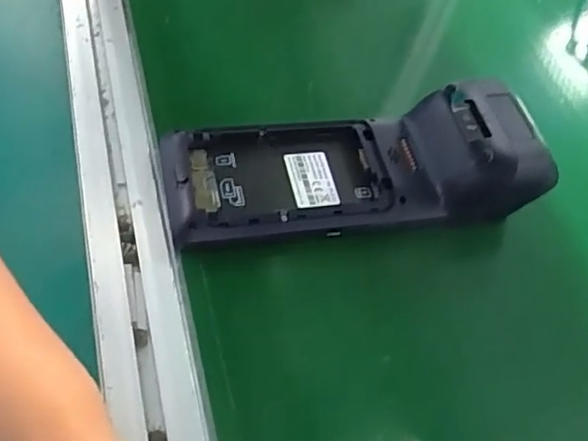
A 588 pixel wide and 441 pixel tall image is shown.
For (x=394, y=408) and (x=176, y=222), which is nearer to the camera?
(x=176, y=222)

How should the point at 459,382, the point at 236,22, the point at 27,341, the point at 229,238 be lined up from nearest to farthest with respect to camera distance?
the point at 27,341, the point at 229,238, the point at 236,22, the point at 459,382

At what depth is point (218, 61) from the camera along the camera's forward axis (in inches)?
25.36

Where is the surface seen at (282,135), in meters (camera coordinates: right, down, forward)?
(-0.007, -0.051, 0.360)

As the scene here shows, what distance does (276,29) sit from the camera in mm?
609

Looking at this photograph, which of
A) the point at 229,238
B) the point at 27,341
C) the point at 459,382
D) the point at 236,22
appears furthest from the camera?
the point at 459,382

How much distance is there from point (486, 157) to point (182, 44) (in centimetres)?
38.8

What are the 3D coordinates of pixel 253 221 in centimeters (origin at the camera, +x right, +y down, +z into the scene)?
(-2.2, 0.1, 32.1)

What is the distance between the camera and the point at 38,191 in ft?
1.374

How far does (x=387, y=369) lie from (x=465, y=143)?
46.8 cm

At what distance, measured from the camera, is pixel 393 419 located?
754mm

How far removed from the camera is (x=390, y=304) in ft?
2.421

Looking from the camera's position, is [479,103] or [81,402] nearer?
[81,402]

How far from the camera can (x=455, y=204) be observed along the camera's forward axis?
1.140ft

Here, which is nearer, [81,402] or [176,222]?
[81,402]

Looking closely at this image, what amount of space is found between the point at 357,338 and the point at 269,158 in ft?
1.426

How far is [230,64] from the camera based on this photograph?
65.5 centimetres

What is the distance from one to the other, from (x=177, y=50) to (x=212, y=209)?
13.67 inches

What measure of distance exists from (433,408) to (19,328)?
60.6 cm

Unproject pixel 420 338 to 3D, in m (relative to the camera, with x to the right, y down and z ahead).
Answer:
(0.156, 0.146, 0.738)

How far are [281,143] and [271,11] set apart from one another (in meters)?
0.267

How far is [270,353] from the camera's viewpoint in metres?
0.754

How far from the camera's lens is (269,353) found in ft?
2.470
